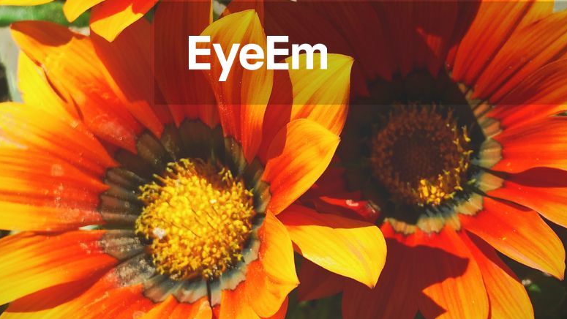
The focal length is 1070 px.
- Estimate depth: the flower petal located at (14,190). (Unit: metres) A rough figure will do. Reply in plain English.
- The range from the camera to the flower petal located at (14,190) is 0.18 m.
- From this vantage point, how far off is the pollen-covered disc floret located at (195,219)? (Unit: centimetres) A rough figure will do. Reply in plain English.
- The estimated depth of the pollen-covered disc floret located at (195,219) from the camera is 18 cm.
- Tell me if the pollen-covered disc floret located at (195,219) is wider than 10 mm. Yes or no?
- yes
